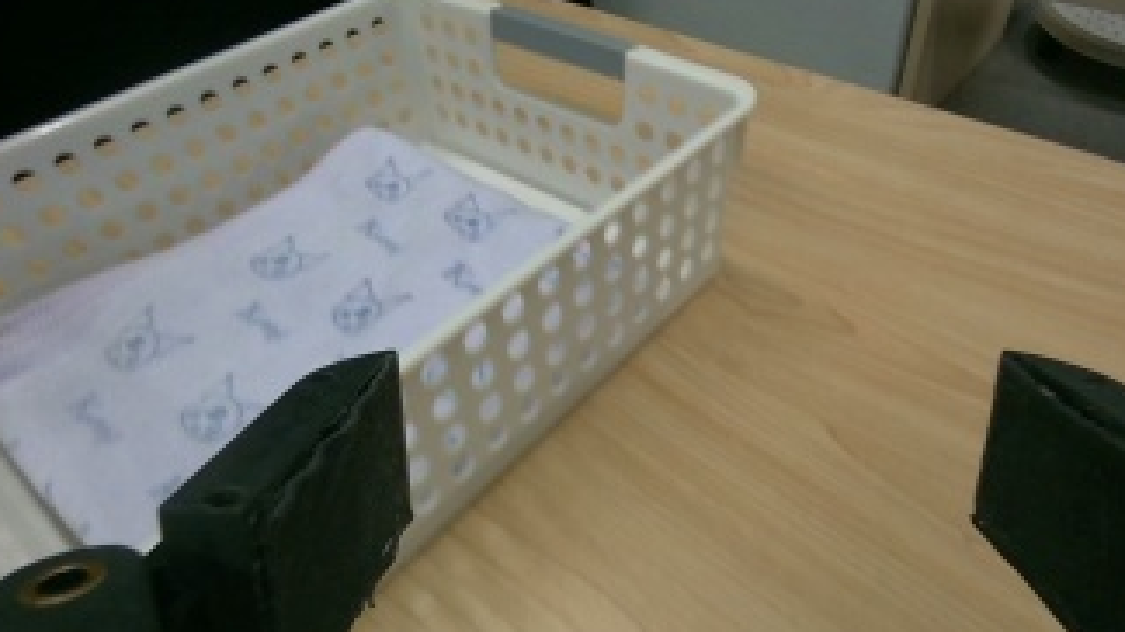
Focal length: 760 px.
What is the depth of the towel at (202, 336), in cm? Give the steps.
Actual size ≈ 18.8 cm
Edge pixels: (24, 471), (434, 161)
Apparent size = √((434 - 24)² + (471 - 161)²) = 514 px
Distance = focal length · actual size / apparent size = 760 · 18.8 / 514 = 27.8 cm
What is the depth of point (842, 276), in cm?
32.4
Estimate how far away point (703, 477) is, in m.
0.255
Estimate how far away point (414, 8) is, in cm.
36.4
